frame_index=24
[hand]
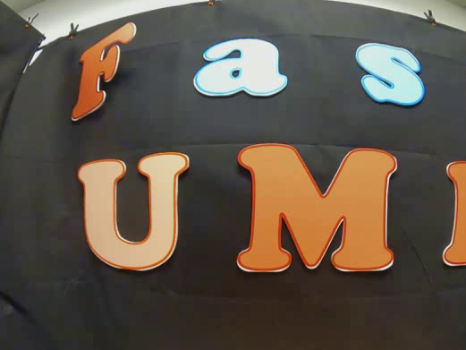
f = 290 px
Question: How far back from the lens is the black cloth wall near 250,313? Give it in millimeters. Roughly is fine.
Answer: Roughly 593 mm.

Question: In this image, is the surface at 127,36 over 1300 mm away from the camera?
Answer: No.

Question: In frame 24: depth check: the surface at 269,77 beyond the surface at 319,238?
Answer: Yes.

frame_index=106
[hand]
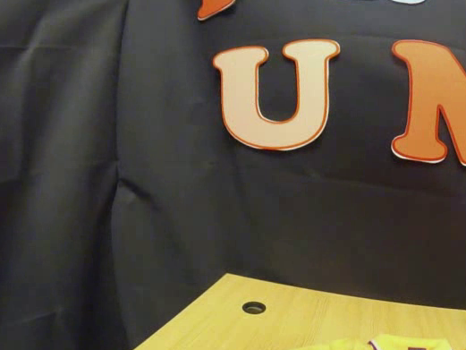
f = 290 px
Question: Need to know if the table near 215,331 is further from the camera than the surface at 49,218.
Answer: No.

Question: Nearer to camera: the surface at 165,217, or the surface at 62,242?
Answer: The surface at 62,242.

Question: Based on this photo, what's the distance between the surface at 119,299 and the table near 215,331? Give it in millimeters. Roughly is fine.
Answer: Roughly 391 mm.

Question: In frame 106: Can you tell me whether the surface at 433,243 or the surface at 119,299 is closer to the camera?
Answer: The surface at 433,243.

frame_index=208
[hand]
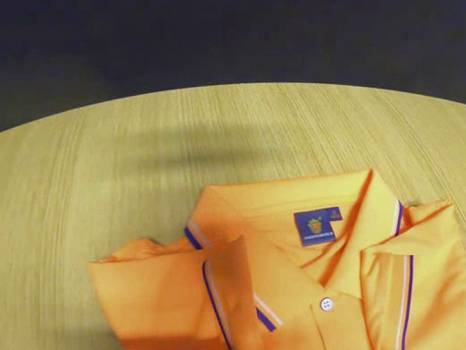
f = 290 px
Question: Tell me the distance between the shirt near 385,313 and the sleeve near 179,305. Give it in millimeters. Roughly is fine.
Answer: Roughly 141 mm.

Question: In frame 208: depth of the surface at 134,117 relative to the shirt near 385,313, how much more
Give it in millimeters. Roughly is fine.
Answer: Roughly 156 mm.

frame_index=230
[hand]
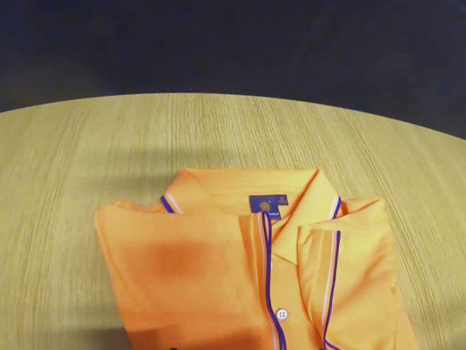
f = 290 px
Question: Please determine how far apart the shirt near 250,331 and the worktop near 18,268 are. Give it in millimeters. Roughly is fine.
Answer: Roughly 219 mm.

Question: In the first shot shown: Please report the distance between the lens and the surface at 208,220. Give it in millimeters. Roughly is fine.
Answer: Roughly 651 mm.

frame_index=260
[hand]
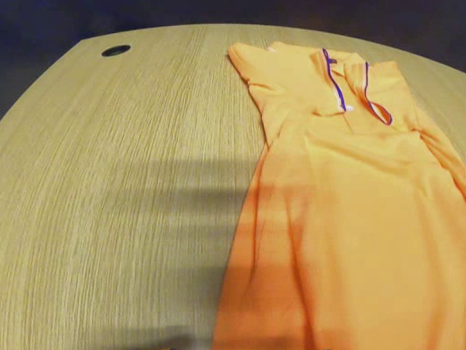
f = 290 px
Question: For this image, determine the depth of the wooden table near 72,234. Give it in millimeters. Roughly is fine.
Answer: Roughly 215 mm.

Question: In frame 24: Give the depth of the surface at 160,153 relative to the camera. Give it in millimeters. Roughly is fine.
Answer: Roughly 707 mm.

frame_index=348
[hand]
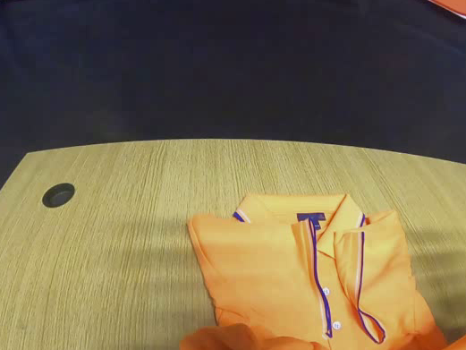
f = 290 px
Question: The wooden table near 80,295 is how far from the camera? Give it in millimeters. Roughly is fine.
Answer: Roughly 257 mm.

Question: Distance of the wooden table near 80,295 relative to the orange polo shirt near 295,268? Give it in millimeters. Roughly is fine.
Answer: Roughly 247 mm.

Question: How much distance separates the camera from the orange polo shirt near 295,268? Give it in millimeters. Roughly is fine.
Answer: Roughly 297 mm.

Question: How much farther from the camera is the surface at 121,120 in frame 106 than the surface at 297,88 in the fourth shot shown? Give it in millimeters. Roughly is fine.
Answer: 376 mm.

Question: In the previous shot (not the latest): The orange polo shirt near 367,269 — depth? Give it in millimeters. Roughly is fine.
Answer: Roughly 190 mm.

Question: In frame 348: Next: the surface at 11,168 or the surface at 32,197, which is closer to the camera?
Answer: The surface at 32,197.

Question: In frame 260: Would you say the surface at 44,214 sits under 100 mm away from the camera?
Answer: No.

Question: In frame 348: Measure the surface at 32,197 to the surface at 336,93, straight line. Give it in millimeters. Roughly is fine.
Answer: Roughly 539 mm.

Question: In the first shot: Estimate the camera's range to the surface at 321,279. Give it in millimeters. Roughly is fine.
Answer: Roughly 593 mm.

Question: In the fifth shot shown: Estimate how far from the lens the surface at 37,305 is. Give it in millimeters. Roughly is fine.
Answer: Roughly 169 mm.

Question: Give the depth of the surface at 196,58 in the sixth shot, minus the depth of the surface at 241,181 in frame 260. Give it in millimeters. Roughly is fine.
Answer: 147 mm.

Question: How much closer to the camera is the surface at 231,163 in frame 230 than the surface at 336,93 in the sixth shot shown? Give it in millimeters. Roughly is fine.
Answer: 131 mm.

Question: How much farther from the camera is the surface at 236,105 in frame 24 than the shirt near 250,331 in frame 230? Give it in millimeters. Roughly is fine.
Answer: 534 mm.

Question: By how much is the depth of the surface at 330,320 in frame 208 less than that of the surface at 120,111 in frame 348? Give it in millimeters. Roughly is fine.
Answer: 301 mm.

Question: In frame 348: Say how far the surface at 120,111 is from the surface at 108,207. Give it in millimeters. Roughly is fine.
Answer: Roughly 196 mm.

